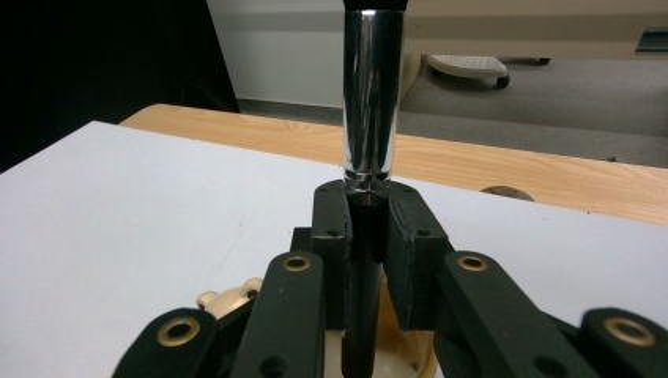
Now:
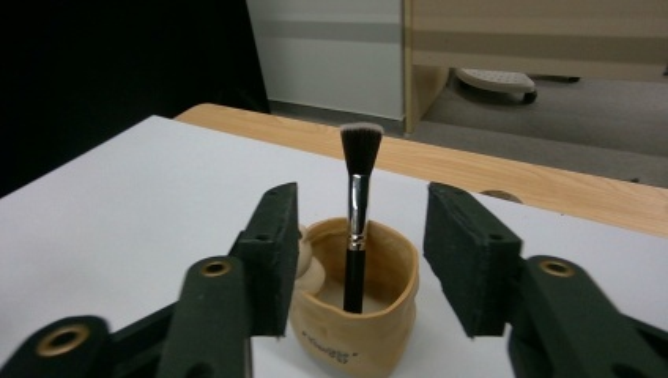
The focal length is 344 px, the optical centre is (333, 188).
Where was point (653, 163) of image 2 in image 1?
[627, 141]
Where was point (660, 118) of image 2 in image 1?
[629, 96]
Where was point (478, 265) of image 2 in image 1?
on the gripper
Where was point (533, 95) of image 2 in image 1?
[506, 79]
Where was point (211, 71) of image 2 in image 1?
[171, 70]
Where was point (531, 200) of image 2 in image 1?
[543, 196]
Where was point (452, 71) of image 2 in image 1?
[424, 59]
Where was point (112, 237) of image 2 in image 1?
[29, 279]
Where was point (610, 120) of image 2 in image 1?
[582, 100]
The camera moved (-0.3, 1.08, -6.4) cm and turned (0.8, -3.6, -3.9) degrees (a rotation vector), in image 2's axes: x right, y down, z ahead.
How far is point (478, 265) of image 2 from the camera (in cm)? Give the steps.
In image 1: it moves with the camera, so can't triangulate
Estimated depth ≈ 7.3 cm
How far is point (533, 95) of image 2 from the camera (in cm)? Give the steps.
In image 1: (506, 79)
Lens distortion: small
With the camera's turn undone = (506, 79) rotated by (-0.8, 3.6, 3.9) degrees = (540, 94)
Shift in x = 540 - 533 = 7 px, too small to triangulate
Estimated depth ≈ 163.1 cm
